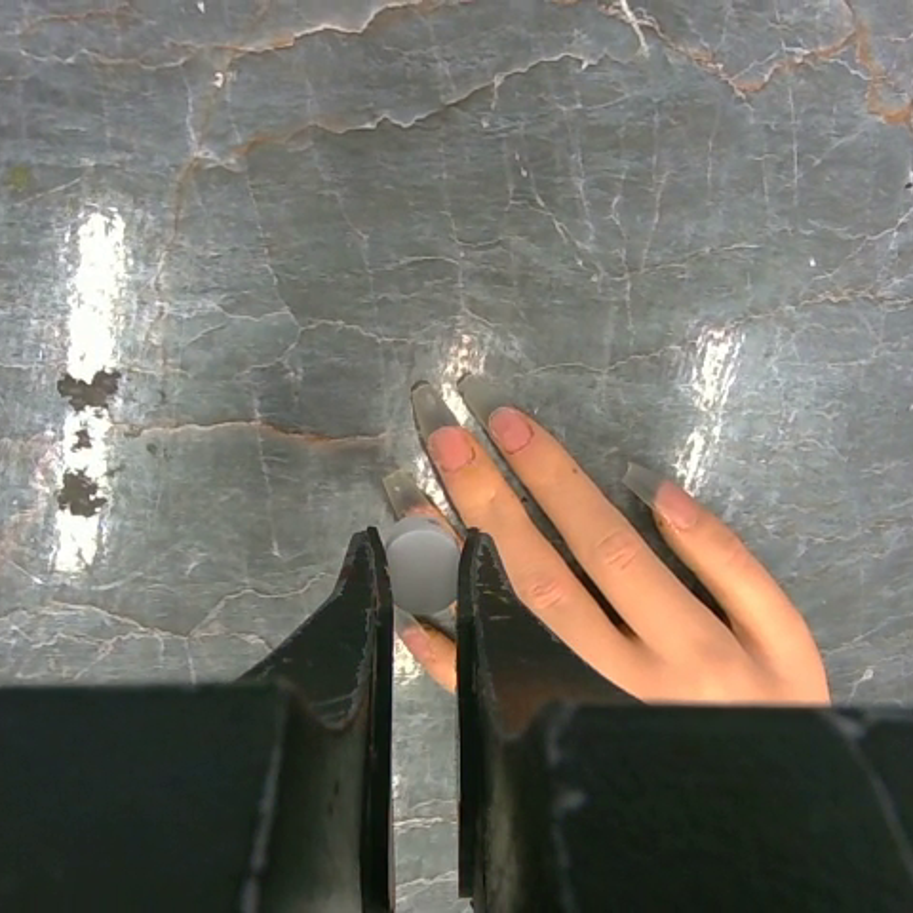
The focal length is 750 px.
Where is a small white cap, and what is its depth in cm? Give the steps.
Pixel: (423, 552)
Opposite edges: (422, 518), (422, 615)
Size in the image = 615 - 518 = 97 px
True size ≈ 1.8 cm
Depth = focal length × true size / size in the image = 750 × 1.8 / 97 = 13.9 cm
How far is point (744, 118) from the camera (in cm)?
19.4
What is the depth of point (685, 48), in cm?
18.5
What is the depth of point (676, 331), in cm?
20.5
